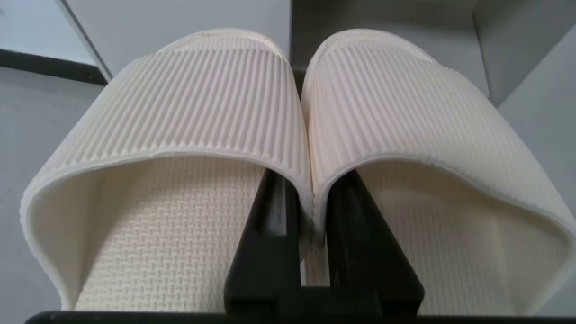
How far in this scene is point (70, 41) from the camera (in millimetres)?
800

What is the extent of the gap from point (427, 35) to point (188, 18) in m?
0.36

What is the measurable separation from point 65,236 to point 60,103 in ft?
3.25

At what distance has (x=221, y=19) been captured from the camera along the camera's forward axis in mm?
334

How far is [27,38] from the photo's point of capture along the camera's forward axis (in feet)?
2.73

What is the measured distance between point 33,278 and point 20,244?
0.09m

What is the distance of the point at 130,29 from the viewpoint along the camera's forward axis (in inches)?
14.64

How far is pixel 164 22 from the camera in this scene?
35.3 centimetres

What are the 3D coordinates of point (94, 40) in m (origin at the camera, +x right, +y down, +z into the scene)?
(-0.260, -0.164, 0.400)

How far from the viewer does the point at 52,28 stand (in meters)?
0.78

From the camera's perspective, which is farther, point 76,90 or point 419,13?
point 76,90

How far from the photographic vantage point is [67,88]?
0.92 m

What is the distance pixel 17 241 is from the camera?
668 mm

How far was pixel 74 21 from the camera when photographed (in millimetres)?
377

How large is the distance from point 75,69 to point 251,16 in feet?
2.68

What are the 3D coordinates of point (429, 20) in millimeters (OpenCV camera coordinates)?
(237, -232, 482)

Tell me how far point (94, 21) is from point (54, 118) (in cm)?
65.3

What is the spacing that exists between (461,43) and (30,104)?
1.13 m

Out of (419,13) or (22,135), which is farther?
(22,135)

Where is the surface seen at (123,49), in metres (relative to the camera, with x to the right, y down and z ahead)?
(-0.222, -0.153, 0.403)
